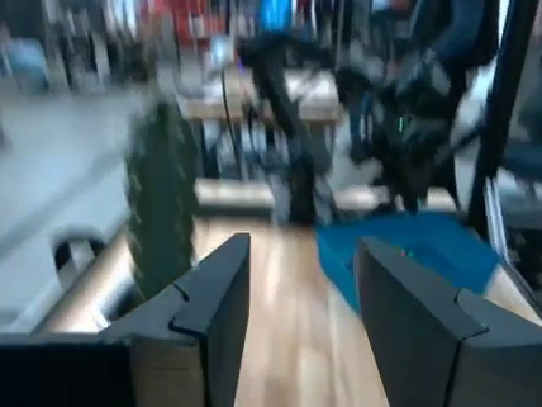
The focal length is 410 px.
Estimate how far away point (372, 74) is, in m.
0.738
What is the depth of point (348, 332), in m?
0.591
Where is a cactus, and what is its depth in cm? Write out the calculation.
Pixel: (161, 160)
Endpoints: (128, 200), (196, 200)
Apparent size = 196 - 128 = 68 px
True size: about 6.2 cm
Distance = focal length * true size / apparent size = 410 * 6.2 / 68 = 37.4 cm
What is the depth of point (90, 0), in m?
4.659
